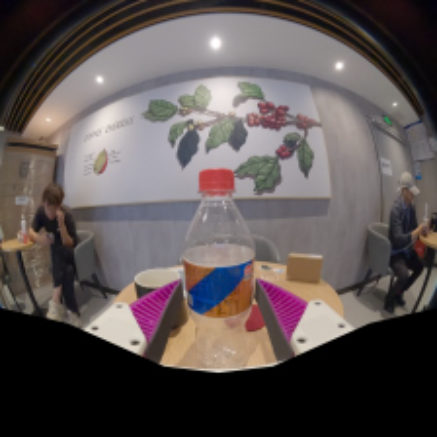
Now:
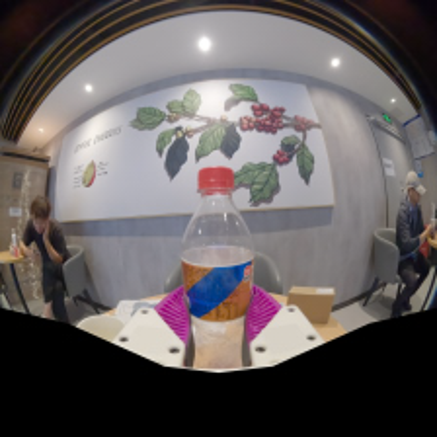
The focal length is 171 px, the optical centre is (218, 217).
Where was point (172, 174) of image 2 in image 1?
[184, 163]
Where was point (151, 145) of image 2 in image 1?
[163, 136]
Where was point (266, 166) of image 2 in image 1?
[269, 160]
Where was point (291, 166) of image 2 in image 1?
[292, 160]
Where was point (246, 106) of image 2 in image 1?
[253, 103]
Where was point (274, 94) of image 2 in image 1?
[279, 93]
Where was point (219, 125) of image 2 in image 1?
[228, 120]
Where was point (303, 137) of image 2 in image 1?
[304, 134]
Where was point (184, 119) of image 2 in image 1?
[195, 113]
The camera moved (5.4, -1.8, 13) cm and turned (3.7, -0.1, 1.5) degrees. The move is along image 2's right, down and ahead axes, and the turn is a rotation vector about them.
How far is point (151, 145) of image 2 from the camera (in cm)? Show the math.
Same point in image 1: (163, 136)
Lens distortion: too large to triangulate
Depth by eye ≈ 122.1 cm
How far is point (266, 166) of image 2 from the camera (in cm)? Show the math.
Same point in image 1: (269, 160)
Lens distortion: too large to triangulate
Depth by eye ≈ 117.6 cm
